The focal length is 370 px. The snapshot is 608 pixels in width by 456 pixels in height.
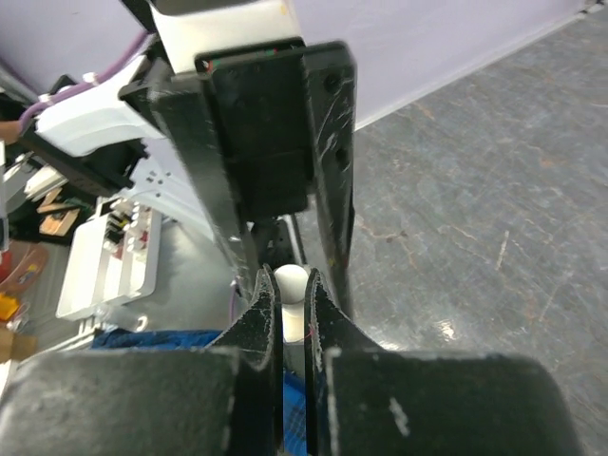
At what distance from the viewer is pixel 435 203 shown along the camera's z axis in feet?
2.130

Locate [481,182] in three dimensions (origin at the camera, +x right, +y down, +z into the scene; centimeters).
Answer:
(30.5, -7.8, 63.0)

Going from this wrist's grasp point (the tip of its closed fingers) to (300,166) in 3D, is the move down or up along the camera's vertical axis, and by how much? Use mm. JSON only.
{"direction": "up", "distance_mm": 51}

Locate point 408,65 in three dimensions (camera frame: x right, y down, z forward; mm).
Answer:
(227, -351, 791)

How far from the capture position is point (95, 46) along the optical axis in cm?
62.8

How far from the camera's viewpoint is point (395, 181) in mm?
707

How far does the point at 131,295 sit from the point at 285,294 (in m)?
0.823

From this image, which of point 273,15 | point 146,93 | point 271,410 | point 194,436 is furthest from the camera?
point 146,93

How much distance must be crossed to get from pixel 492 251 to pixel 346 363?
23.89 inches

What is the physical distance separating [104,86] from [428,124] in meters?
0.596

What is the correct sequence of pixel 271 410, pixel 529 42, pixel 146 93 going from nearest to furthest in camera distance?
pixel 271 410 → pixel 146 93 → pixel 529 42

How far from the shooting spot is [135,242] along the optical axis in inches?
34.41

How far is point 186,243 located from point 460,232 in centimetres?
59.7

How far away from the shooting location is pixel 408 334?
567 mm

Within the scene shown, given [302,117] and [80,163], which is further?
[80,163]

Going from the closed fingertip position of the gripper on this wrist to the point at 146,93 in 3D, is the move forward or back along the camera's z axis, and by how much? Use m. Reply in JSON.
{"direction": "forward", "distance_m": 0.128}

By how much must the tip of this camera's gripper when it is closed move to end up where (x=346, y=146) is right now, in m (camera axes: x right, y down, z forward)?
(0.022, -0.058, 0.018)

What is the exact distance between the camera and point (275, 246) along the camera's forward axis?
675 millimetres

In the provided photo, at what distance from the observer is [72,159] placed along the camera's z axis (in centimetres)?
43.0

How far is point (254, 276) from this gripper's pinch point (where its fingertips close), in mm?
38

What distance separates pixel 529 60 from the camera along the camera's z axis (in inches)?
27.72

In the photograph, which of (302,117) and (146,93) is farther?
(146,93)

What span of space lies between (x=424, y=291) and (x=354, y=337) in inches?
21.28

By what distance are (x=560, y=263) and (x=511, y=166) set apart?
0.600 ft

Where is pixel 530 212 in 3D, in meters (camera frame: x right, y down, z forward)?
(0.355, -0.025, 0.573)

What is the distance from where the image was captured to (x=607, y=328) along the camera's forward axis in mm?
467
